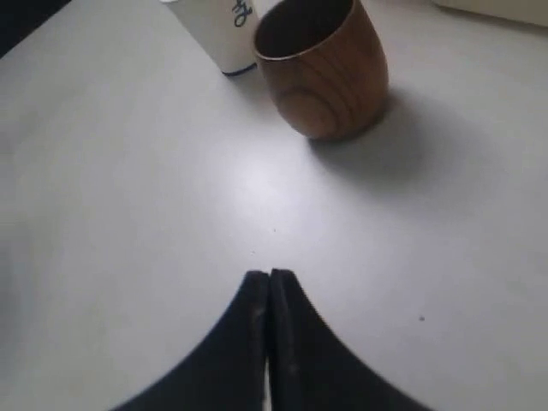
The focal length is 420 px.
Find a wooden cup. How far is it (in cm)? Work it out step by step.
Location: (320, 68)
Edges: (269, 89), (381, 42)
Span in pixels = sqrt((381 - 269)^2 + (89 - 42)^2) = 121 px
Actual span: about 7.1 cm
Distance from the camera = focal length * actual span / span in pixels = 420 * 7.1 / 121 = 24.6 cm
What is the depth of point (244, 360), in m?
0.07
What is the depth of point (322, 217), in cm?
25.5
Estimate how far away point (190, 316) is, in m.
0.26
